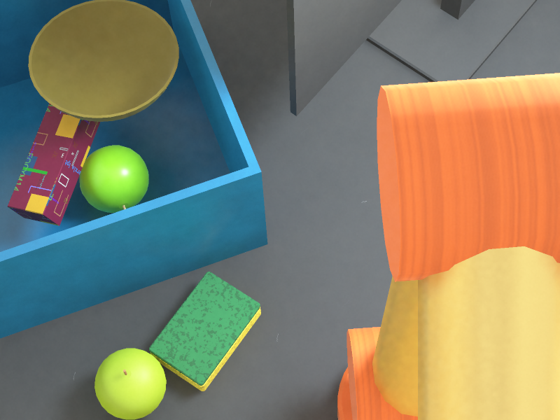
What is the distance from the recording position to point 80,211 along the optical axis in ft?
4.262

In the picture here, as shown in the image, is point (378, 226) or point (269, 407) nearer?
point (269, 407)

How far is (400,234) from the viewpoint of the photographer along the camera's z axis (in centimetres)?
58.8

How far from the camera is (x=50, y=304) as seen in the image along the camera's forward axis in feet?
3.979

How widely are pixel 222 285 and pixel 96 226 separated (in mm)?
179

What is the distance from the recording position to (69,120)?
1.245 meters

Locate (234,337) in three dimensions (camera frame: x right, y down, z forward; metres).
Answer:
(-0.046, 0.128, 1.209)

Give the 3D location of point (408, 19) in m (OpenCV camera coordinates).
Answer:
(0.148, -0.219, 1.385)

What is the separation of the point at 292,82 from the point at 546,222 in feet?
1.936

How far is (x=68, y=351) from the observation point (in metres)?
1.235

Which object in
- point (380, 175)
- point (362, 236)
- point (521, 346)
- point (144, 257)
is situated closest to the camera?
point (521, 346)

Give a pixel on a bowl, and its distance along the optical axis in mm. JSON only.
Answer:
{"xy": [103, 59], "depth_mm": 1254}

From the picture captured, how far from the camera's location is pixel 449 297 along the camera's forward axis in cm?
61.0

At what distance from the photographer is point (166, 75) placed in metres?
1.216

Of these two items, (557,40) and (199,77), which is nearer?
(199,77)

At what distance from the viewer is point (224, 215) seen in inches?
46.42

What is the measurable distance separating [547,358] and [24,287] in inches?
26.32

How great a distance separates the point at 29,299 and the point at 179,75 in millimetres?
331
